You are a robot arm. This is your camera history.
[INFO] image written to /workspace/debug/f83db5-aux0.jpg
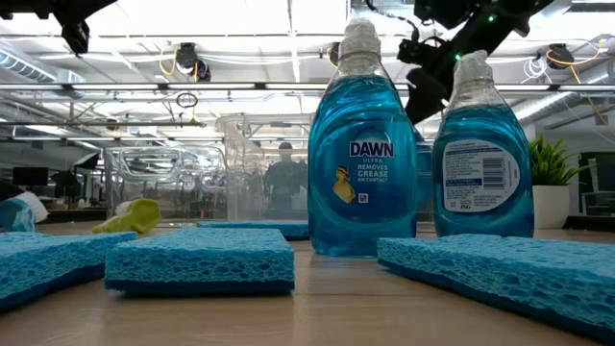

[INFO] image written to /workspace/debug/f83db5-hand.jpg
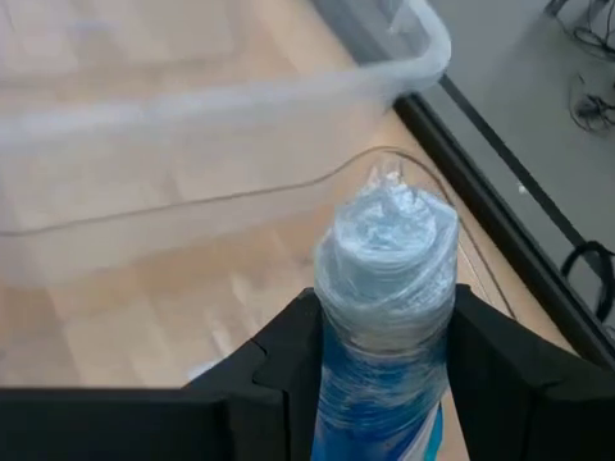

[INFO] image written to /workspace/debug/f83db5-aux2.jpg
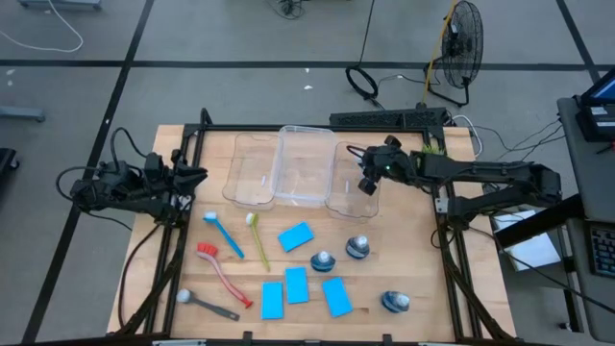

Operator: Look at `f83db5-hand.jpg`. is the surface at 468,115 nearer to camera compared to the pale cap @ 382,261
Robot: No
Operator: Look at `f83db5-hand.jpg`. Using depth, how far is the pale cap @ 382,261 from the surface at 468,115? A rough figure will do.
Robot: Roughly 198 cm
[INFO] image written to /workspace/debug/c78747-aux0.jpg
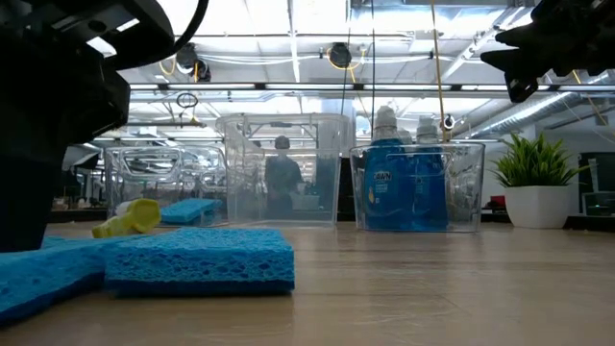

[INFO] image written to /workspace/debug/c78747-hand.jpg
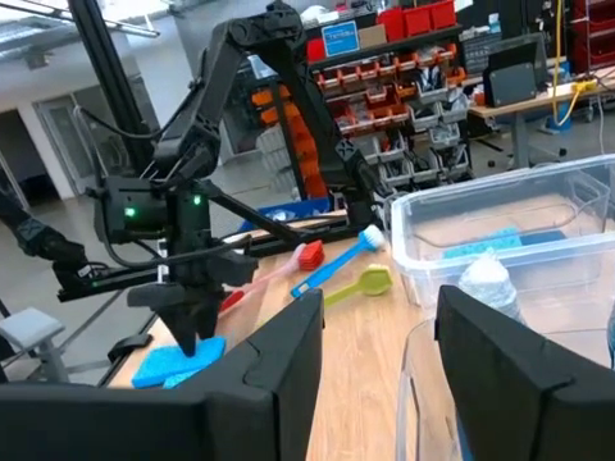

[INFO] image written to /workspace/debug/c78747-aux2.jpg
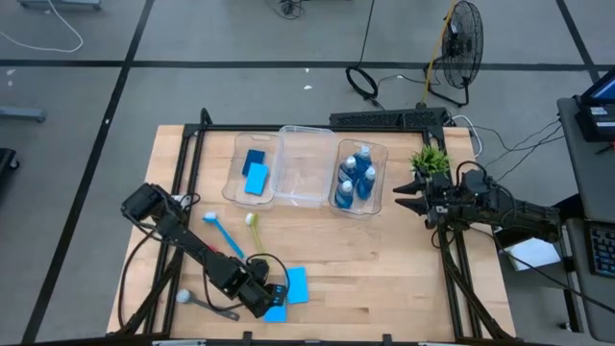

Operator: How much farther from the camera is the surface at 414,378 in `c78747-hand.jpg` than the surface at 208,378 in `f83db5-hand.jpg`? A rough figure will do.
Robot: 34 cm
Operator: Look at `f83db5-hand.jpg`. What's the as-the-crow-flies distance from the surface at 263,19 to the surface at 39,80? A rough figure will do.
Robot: Roughly 21 cm
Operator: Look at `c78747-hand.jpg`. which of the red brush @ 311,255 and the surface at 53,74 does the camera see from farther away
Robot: The surface at 53,74
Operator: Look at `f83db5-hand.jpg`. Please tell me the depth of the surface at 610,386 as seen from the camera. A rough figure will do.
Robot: Roughly 5 cm
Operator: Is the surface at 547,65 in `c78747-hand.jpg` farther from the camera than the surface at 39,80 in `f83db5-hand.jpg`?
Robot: Yes
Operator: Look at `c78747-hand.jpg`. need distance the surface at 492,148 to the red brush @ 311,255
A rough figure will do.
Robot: Roughly 333 cm
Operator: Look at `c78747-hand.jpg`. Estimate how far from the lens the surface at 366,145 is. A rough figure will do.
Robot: Roughly 244 cm
